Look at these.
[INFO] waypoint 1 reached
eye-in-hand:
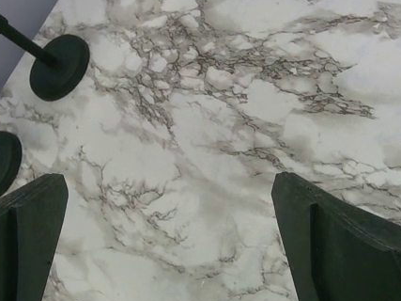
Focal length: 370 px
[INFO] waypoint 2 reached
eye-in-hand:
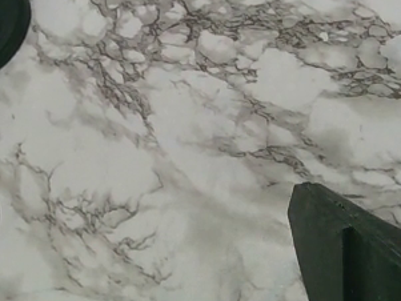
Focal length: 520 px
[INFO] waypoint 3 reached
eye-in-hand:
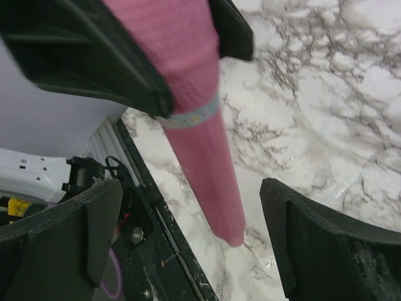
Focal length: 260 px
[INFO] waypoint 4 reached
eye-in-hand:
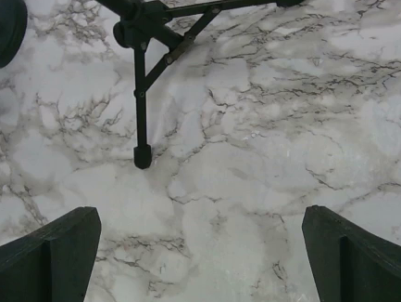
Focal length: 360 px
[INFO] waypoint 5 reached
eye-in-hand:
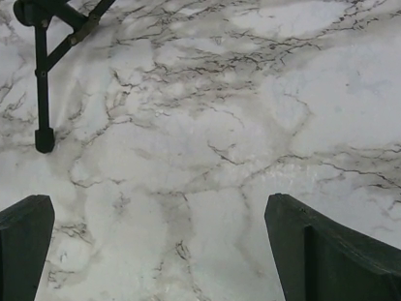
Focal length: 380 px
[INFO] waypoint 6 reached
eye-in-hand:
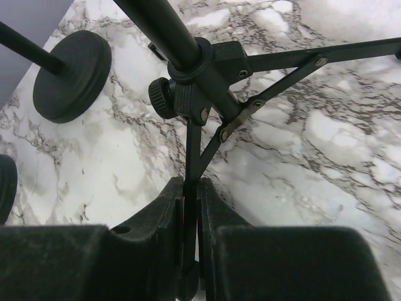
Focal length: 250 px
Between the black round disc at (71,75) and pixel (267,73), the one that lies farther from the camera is the black round disc at (71,75).
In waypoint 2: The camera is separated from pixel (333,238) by 116 mm.
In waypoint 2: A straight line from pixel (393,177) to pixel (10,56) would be 376 mm long.
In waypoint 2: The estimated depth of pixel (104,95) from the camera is 443 mm.
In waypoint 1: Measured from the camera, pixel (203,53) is 438 mm away.
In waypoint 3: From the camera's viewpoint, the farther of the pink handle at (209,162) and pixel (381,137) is pixel (381,137).
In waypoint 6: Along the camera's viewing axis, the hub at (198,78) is 104 mm out.
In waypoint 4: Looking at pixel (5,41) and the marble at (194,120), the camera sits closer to the marble at (194,120).
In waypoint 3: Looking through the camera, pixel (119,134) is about 671 mm away.
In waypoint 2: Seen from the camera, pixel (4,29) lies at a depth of 509 mm.
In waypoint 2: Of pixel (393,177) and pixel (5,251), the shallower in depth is pixel (393,177).
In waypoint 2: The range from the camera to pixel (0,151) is 474 mm.
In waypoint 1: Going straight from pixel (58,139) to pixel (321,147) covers 344 mm.
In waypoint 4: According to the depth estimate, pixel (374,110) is 232 mm from the camera.
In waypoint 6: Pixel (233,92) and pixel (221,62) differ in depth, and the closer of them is pixel (221,62).
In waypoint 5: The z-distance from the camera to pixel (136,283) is 265 mm.
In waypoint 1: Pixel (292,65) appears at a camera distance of 380 mm.
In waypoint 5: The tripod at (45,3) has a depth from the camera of 278 mm.
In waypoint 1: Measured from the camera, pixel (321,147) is 339 mm away.
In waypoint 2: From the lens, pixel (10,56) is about 510 mm away.
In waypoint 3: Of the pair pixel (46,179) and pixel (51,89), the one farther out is pixel (46,179).
